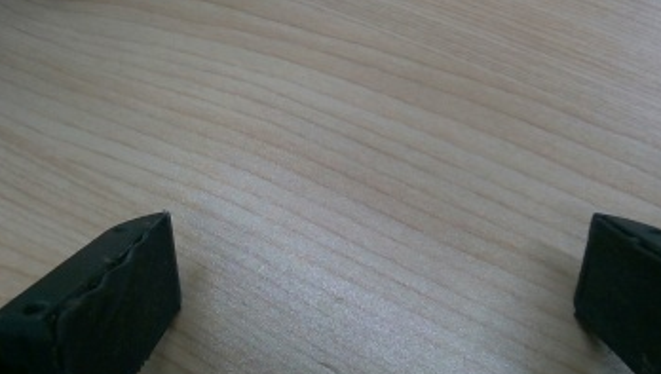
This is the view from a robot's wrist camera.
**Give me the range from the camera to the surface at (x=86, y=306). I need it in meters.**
0.056

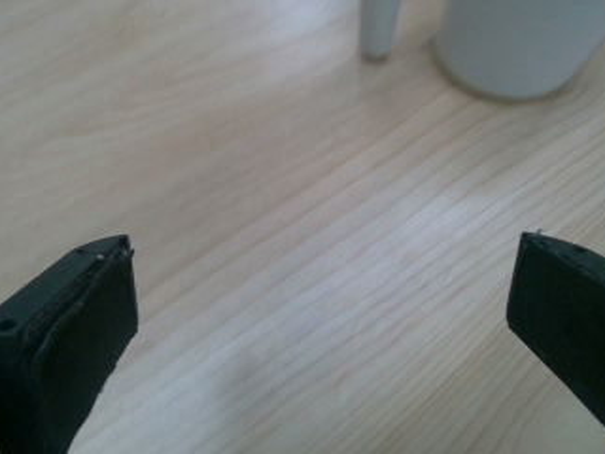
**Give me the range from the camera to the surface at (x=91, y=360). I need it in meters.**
0.071

